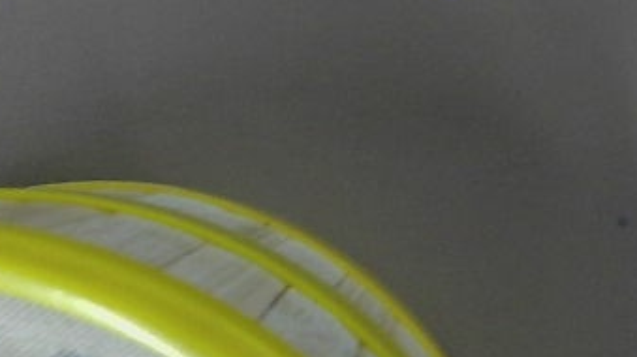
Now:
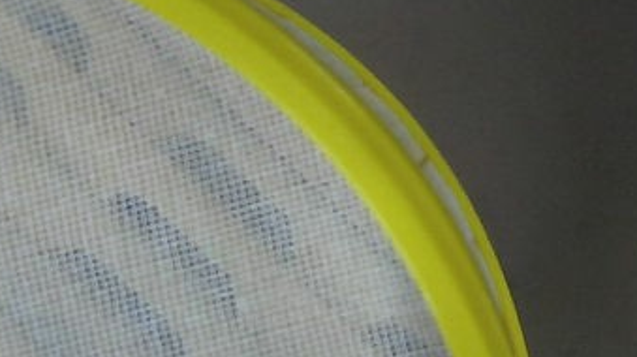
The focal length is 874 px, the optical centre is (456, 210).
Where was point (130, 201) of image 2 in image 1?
out of view
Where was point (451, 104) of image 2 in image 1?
out of view
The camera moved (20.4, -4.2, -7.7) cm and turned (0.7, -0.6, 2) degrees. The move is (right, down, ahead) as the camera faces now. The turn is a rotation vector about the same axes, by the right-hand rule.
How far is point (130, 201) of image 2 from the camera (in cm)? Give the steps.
Match in image 1: out of view, so can't triangulate
Estimated depth: about 16.3 cm
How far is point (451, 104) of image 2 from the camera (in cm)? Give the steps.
Match in image 1: out of view, so can't triangulate
Estimated depth: about 32.2 cm
